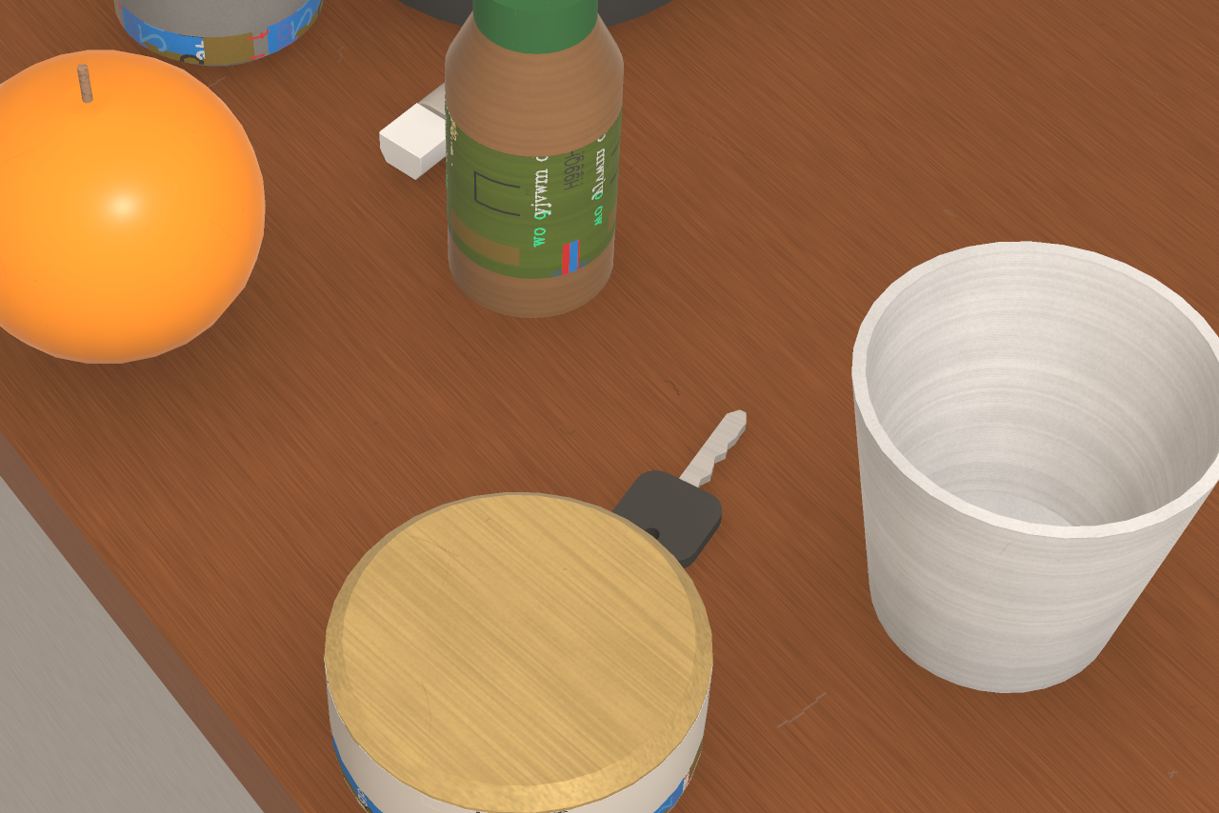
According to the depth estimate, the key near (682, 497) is 61 cm from the camera.
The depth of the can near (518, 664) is 54 cm.
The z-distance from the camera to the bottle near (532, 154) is 60 cm.
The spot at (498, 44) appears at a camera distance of 59 cm.
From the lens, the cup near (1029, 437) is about 60 cm away.
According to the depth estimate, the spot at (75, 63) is 60 cm from the camera.
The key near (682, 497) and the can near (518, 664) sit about 9 cm from each other.
